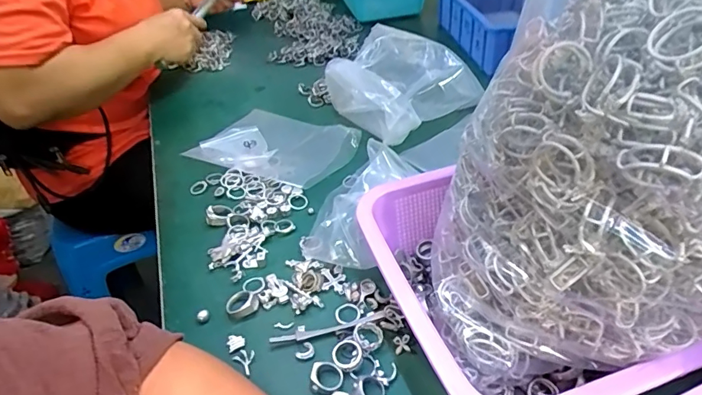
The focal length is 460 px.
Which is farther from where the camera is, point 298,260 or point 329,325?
point 298,260

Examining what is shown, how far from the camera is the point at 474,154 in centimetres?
30.1

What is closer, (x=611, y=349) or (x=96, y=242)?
(x=611, y=349)

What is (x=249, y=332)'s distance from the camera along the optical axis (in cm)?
38.0

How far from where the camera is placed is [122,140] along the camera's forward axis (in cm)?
75.9

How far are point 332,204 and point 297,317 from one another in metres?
0.122

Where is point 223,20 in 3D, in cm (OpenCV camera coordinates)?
(-24.3, -33.6, 86.7)

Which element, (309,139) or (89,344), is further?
(309,139)

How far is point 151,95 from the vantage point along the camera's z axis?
73.3 cm

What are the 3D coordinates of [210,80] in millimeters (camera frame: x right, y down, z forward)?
(-243, -202, 790)

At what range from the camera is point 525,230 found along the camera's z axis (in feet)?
0.827

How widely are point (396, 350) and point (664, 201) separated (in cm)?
23.1

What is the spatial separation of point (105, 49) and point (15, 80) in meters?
0.131

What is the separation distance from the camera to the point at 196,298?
1.343 ft

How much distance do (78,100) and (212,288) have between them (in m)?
0.361

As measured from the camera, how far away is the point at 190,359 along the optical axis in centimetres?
29.1

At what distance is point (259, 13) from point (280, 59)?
0.250 metres

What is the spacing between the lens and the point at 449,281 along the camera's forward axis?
0.317 meters

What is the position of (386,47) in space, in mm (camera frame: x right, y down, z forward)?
(49, -210, 638)

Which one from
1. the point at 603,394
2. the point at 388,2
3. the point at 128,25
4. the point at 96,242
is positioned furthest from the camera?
the point at 388,2

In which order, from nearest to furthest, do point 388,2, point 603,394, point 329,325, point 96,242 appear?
point 603,394 < point 329,325 < point 96,242 < point 388,2

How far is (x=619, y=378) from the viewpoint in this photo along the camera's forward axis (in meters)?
0.249

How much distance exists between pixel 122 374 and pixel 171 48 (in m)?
0.561
